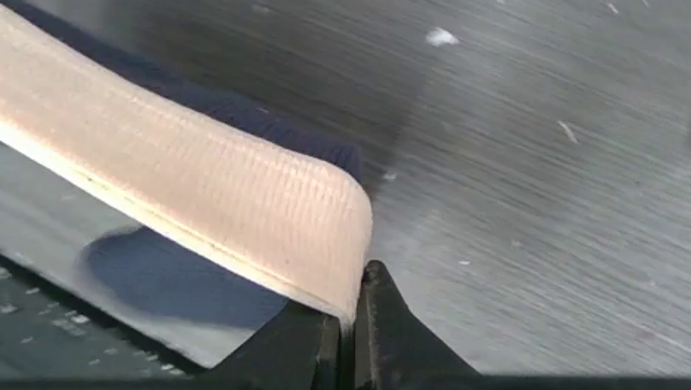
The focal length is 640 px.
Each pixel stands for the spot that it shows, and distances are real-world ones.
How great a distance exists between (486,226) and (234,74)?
133mm

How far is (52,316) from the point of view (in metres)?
0.345

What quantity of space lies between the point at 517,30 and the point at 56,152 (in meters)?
0.202

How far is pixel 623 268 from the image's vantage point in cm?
25.9

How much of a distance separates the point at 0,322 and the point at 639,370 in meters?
0.327

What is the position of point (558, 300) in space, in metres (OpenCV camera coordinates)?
(0.090, 0.045, 0.268)

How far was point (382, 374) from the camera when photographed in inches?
3.14

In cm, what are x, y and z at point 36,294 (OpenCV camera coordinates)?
(-16.6, 5.4, 34.6)

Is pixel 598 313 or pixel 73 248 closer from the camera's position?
pixel 598 313

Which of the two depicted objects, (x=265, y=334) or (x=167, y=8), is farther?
(x=167, y=8)

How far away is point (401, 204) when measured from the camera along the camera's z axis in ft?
0.926

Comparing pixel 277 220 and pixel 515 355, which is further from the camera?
pixel 515 355

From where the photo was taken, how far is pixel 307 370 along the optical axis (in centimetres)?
8.2

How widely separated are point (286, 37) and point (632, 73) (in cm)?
14.6

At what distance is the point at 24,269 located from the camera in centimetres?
34.8

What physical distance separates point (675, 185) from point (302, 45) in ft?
0.544

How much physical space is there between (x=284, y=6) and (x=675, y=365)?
0.225 m

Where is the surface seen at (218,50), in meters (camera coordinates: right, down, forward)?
(-0.058, -0.067, 0.296)

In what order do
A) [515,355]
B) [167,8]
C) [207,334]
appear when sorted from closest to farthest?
[515,355] < [167,8] < [207,334]

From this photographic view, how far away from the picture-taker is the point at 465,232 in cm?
27.6

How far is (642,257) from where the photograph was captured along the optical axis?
0.841 ft

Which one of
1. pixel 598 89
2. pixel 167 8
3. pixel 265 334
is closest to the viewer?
pixel 265 334

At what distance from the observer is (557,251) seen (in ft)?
0.872
